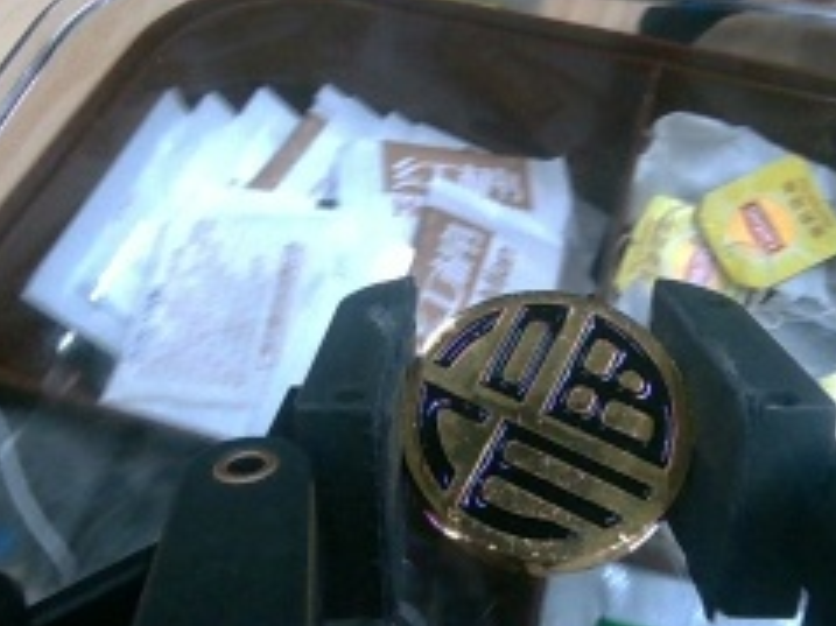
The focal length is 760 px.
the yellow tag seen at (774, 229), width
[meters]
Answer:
0.030 meters
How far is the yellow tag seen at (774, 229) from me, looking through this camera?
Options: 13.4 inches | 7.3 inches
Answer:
7.3 inches
